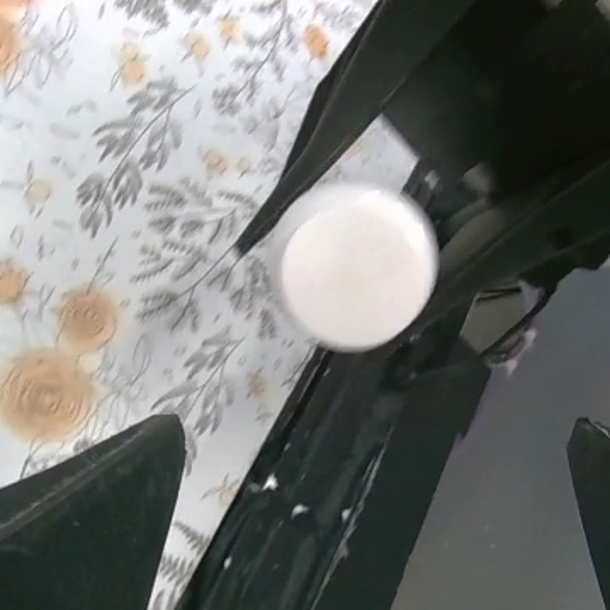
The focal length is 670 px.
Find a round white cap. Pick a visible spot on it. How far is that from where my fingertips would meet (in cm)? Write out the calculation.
Where the fingertips would meet: at (376, 433), depth ≈ 14.9 cm
Round white cap: at (352, 257), depth ≈ 17.3 cm
Ahead = object depth − fingertip depth = 17.3 − 14.9 = 2.4 cm
Right of the fingertips ≈ -0.6 cm
Down from the fingertips ≈ -4.3 cm
Total distance = √(ahead² + right² + down²) = √(2.4² + (-0.6)² + (-4.3)²) = 5.0 cm
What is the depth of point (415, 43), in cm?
18.2
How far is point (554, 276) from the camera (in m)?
0.420
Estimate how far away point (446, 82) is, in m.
0.218
